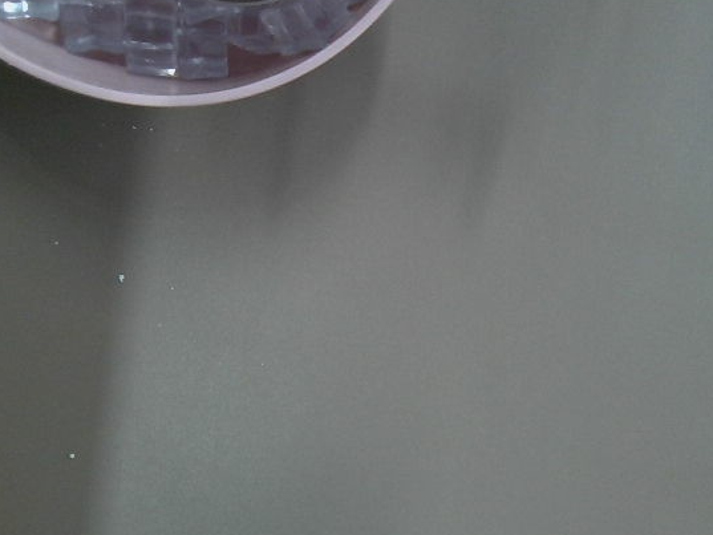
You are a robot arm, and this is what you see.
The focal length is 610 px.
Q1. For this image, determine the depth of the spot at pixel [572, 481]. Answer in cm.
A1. 35.9 cm

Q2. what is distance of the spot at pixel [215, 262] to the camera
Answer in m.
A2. 0.311 m

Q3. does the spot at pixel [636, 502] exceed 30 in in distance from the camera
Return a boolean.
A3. false

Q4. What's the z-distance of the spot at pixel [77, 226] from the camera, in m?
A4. 0.299 m

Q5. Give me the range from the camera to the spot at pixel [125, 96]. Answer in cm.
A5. 20.4 cm

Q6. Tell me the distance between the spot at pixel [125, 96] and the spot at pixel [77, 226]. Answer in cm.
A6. 11.9 cm

